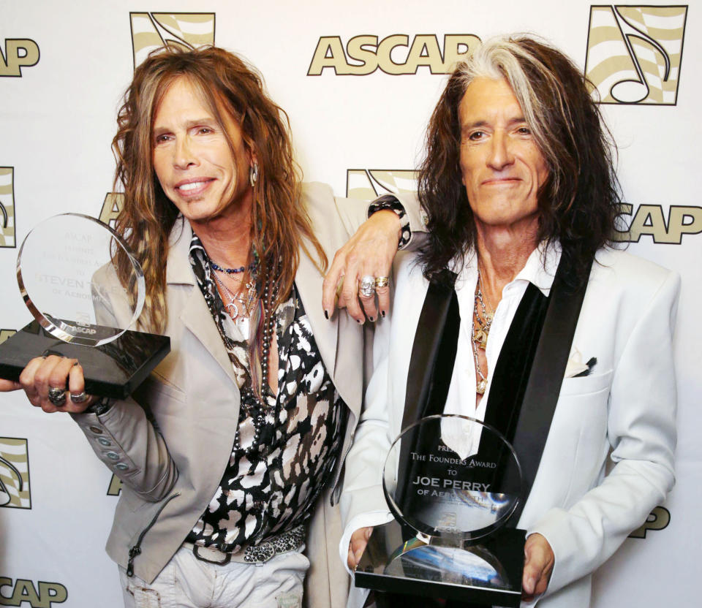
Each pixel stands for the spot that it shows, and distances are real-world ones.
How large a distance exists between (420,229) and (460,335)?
25cm

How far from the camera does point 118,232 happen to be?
4.41ft

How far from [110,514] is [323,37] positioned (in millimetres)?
1397

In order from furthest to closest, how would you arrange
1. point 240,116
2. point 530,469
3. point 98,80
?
point 98,80 > point 240,116 > point 530,469

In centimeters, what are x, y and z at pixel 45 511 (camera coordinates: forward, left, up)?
(194, 87, -59)

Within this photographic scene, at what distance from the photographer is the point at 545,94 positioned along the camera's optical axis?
1.16 metres

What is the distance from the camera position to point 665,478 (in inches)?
47.1

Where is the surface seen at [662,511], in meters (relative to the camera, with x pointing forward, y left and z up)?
(1.67, -0.76, -0.51)

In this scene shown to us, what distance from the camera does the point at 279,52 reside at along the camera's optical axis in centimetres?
162

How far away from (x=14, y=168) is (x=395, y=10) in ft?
3.45

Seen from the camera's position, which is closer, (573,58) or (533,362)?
(533,362)

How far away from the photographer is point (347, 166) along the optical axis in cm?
167

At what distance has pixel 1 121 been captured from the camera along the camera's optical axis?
176 cm

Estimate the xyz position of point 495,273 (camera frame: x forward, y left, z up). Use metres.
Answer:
(1.28, -0.27, 0.06)

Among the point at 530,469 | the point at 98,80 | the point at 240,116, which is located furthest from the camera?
the point at 98,80

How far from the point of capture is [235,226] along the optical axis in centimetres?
139

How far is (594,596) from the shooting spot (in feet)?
5.68

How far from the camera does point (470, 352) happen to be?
1221mm

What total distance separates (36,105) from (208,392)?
958 mm

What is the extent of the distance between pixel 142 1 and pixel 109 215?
1.73 feet

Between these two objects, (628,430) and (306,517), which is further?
(306,517)

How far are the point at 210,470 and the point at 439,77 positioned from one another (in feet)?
3.30
